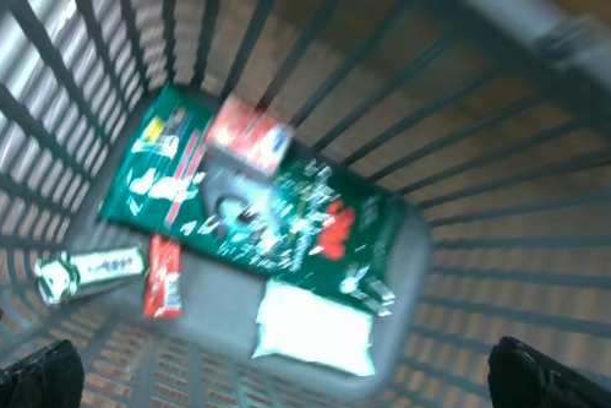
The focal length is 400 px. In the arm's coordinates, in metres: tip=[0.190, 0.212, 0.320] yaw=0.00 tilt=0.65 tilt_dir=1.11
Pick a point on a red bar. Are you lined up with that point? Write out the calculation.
Red bar: at (165, 276)
Where the gripper would land if lowered vertically: (186, 291)
Error right in the image ~ -0.020 m
Error up in the image ~ 0.015 m
Image right, in the arm's axes = (cos(yaw), sin(yaw)) = (cos(0.00), sin(0.00)) = (1.000, 0.000)
Image up, in the arm's axes = (-sin(yaw), cos(yaw)) = (0.000, 1.000)
Move = error right * image right + error up * image up = -0.020 * (1.000, 0.000) + 0.015 * (0.000, 1.000) = (-0.020, 0.015) m
New position = tip + move = (0.190, 0.212) + (-0.020, 0.015) = (0.170, 0.227) m
Length of the move = sqrt((-0.020)**2 + 0.015**2) = 0.025 m
Lined up (within 0.02 m)? 0.025 >= 0.02, so no
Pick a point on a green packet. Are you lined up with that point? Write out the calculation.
Green packet: at (263, 208)
Where the gripper would land if lowered vertically: (186, 291)
Error right in the image ~ 0.071 m
Error up in the image ~ 0.082 m
Image right, in the arm's axes = (cos(yaw), sin(yaw)) = (cos(0.00), sin(0.00)) = (1.000, 0.000)
Image up, in the arm's axes = (-sin(yaw), cos(yaw)) = (0.000, 1.000)
Move = error right * image right + error up * image up = 0.071 * (1.000, 0.000) + 0.082 * (0.000, 1.000) = (0.071, 0.082) m
New position = tip + move = (0.190, 0.212) + (0.071, 0.082) = (0.261, 0.294) m
Length of the move = sqrt(0.071**2 + 0.082**2) = 0.108 m
Lined up (within 0.02 m)? 0.108 >= 0.02, so no
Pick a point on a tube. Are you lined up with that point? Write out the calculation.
Tube: at (92, 272)
Where the gripper would land if lowered vertically: (186, 291)
Error right in the image ~ -0.078 m
Error up in the image ~ 0.018 m
Image right, in the arm's axes = (cos(yaw), sin(yaw)) = (cos(0.00), sin(0.00)) = (1.000, 0.000)
Image up, in the arm's axes = (-sin(yaw), cos(yaw)) = (0.000, 1.000)
Move = error right * image right + error up * image up = -0.078 * (1.000, 0.000) + 0.018 * (0.000, 1.000) = (-0.078, 0.018) m
New position = tip + move = (0.190, 0.212) + (-0.078, 0.018) = (0.112, 0.230) m
Length of the move = sqrt((-0.078)**2 + 0.018**2) = 0.080 m
Lined up (within 0.02 m)? 0.080 >= 0.02, so no
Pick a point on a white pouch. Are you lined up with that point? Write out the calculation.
White pouch: at (317, 324)
Where the gripper would land if lowered vertically: (186, 291)
Error right in the image ~ 0.132 m
Error up in the image ~ -0.033 m
Image right, in the arm's axes = (cos(yaw), sin(yaw)) = (cos(0.00), sin(0.00)) = (1.000, 0.000)
Image up, in the arm's axes = (-sin(yaw), cos(yaw)) = (0.000, 1.000)
Move = error right * image right + error up * image up = 0.132 * (1.000, 0.000) + (-0.033) * (0.000, 1.000) = (0.132, -0.033) m
New position = tip + move = (0.190, 0.212) + (0.132, -0.033) = (0.322, 0.179) m
Length of the move = sqrt(0.132**2 + (-0.033)**2) = 0.136 m
Lined up (within 0.02 m)? 0.136 >= 0.02, so no
